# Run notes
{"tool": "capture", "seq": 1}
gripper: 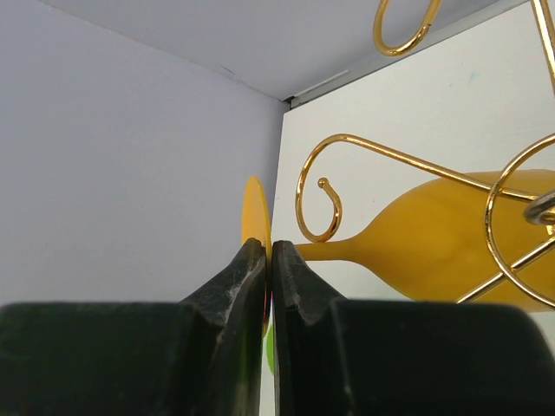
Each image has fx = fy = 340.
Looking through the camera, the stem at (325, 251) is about 0.17 meters away.
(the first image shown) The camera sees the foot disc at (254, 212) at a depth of 0.16 meters.
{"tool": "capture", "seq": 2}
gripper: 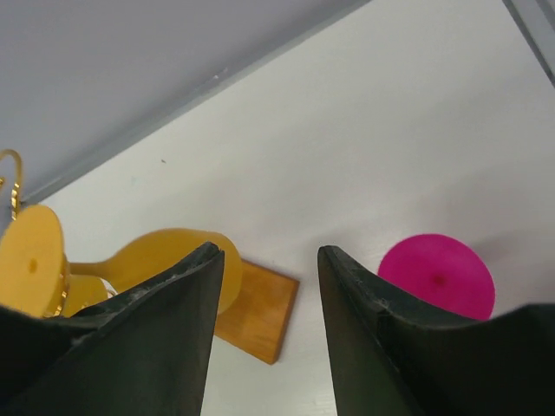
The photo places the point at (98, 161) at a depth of 0.75 meters.
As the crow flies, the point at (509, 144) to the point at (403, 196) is 0.13 meters.
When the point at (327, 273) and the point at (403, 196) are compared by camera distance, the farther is the point at (403, 196).
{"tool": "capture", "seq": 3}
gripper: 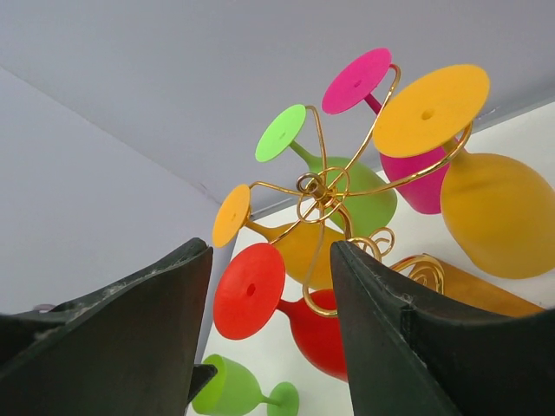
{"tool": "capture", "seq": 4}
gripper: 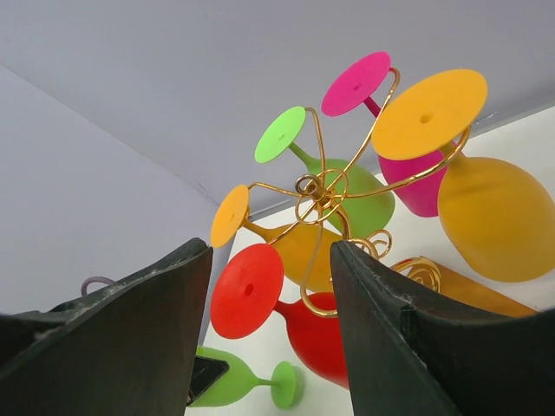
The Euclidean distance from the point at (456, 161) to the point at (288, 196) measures 0.70 meters.
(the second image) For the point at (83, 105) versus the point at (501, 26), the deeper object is the point at (83, 105).
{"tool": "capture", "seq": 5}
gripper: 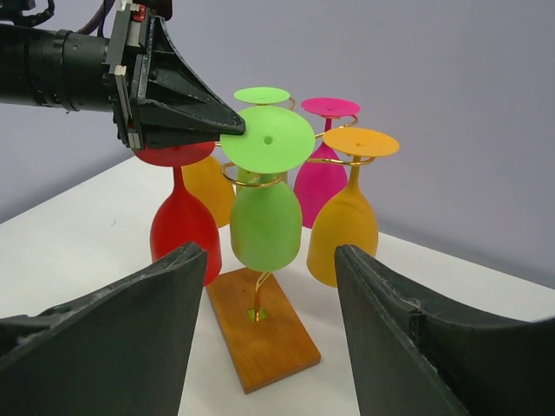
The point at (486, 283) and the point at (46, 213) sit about 0.95 meters from each other.
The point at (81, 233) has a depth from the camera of 0.72 meters.
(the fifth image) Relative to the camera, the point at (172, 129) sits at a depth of 0.27 meters.
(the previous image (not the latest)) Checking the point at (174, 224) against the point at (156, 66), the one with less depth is the point at (156, 66).
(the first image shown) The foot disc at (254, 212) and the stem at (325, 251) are 0.04 meters apart.
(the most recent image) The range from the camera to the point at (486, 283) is 0.65 meters.
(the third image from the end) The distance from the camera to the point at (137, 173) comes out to 0.88 meters.
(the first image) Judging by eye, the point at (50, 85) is 0.56 meters from the camera.
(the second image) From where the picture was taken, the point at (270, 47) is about 0.59 meters away.
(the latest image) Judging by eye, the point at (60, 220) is 0.76 meters from the camera.
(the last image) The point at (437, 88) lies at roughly 0.59 meters from the camera.
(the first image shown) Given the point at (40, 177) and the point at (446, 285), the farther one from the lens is the point at (40, 177).
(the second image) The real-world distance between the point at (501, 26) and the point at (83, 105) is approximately 0.66 meters.
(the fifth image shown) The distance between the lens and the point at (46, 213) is 0.78 meters.
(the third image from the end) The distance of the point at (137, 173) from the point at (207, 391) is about 0.57 meters.
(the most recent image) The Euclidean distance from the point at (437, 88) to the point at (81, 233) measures 0.76 meters.
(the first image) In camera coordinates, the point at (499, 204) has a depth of 0.16 meters.
